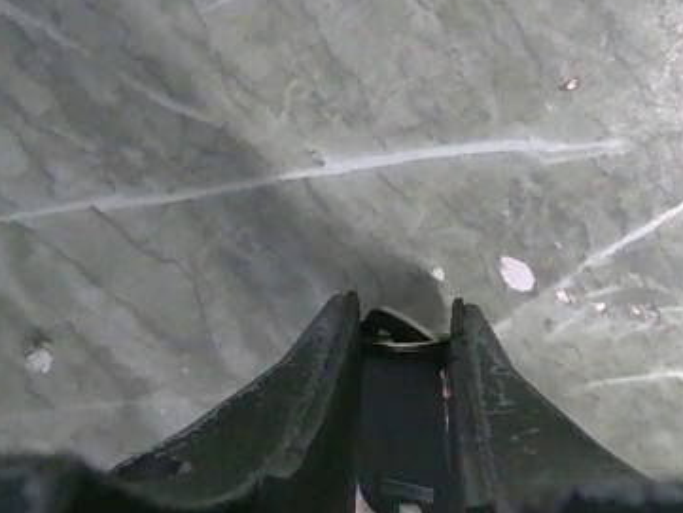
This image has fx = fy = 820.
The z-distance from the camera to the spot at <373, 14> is 14.6 cm.
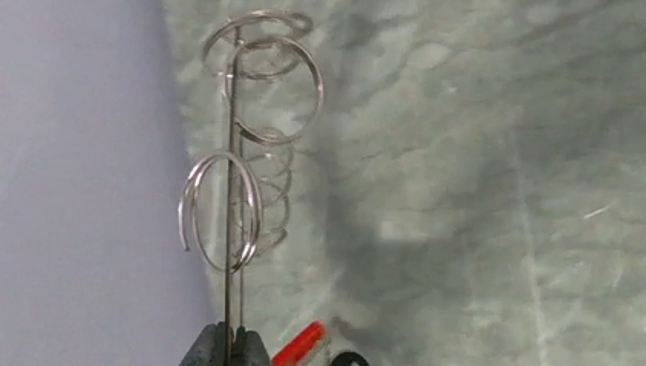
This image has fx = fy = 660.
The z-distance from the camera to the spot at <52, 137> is 31.9 cm.
